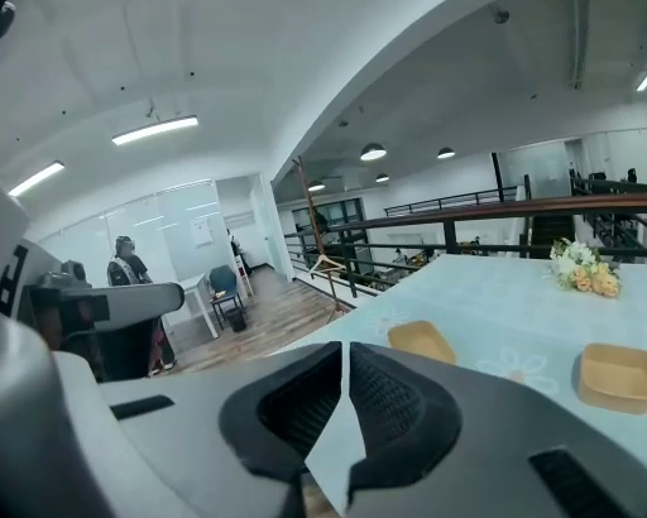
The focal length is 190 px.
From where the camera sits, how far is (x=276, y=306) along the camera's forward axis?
9.596 feet

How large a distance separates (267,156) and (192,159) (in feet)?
4.654

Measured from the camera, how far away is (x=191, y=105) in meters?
2.279

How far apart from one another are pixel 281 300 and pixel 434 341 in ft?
9.627

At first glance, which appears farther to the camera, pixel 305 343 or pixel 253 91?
pixel 253 91

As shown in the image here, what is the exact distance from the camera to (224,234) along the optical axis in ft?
11.071

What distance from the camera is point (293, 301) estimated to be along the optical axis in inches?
114.48

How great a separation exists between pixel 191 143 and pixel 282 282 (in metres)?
3.291

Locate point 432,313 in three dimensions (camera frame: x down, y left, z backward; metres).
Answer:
(0.167, -0.318, -0.500)

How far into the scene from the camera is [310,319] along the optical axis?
7.355 ft

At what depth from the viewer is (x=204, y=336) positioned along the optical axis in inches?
97.24

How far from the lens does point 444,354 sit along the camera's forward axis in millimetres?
319

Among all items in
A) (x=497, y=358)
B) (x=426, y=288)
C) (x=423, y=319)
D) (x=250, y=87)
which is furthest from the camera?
(x=250, y=87)

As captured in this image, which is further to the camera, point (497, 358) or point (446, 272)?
point (446, 272)

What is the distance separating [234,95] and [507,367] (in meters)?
4.050

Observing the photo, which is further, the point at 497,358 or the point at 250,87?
the point at 250,87

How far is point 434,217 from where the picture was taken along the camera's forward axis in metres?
1.034

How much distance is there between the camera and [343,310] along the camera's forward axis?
86.17 inches

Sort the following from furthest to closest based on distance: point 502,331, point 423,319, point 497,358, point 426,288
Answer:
point 426,288 > point 423,319 > point 502,331 > point 497,358

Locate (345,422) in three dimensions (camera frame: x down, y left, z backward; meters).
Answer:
(0.291, -0.032, -0.281)

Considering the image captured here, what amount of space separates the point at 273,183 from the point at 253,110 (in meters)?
1.504

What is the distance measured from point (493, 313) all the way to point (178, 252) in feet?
13.325

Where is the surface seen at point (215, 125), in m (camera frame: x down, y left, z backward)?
(-2.453, 2.098, -2.925)
